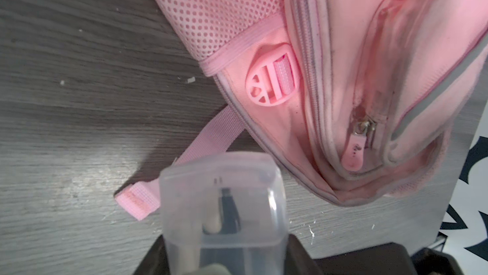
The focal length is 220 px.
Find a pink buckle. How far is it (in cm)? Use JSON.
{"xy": [273, 80], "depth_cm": 14.8}
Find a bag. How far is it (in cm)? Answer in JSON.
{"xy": [339, 30], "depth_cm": 12.0}
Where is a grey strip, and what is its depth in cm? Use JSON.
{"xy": [460, 68], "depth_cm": 15.8}
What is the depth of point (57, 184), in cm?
12.9
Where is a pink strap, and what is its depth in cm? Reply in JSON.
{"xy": [138, 197], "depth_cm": 15.1}
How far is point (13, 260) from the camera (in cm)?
12.7
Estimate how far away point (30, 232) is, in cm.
12.8
